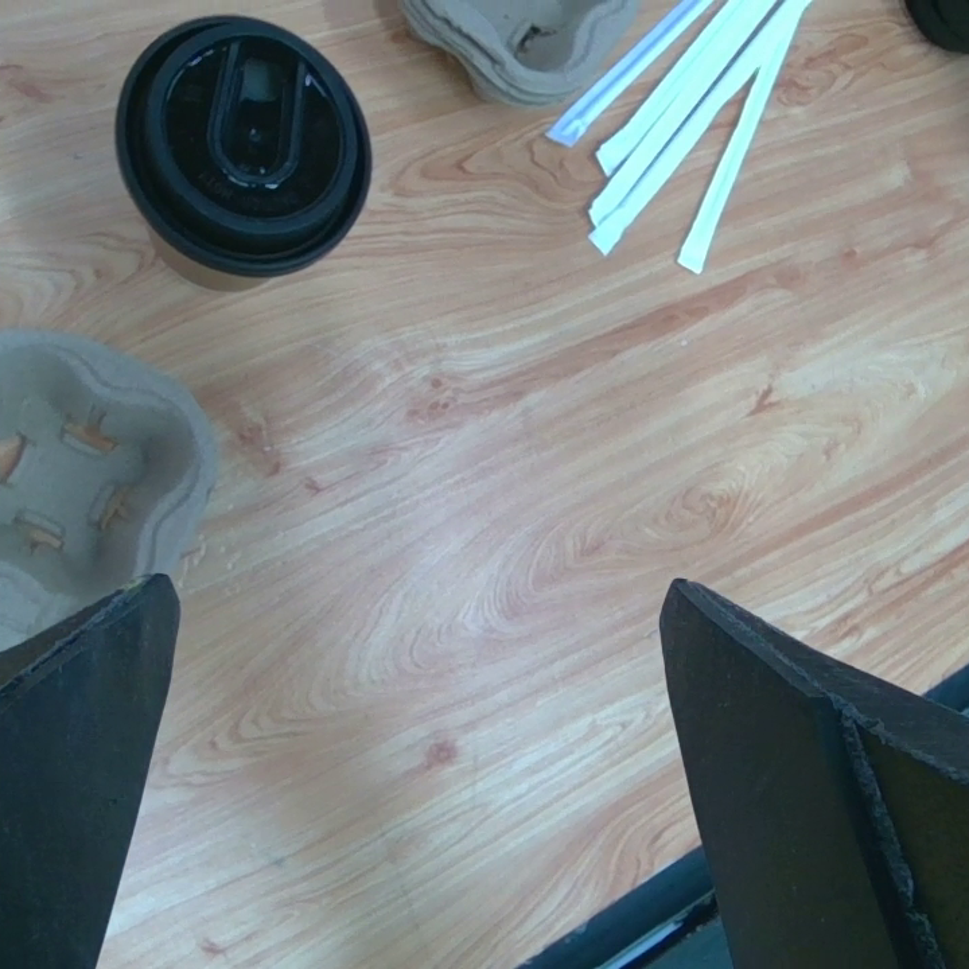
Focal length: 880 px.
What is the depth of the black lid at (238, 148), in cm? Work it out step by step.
Real size ~ 8.3 cm
Edge pixels: (142, 212), (342, 79)
Size in pixels = sqrt((342 - 142)**2 + (212 - 79)**2) = 240 px
Distance = focal length * real size / size in pixels = 880 * 8.3 / 240 = 30.4 cm
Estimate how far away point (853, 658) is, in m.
0.506
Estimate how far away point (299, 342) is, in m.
0.404
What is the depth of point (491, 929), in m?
0.427
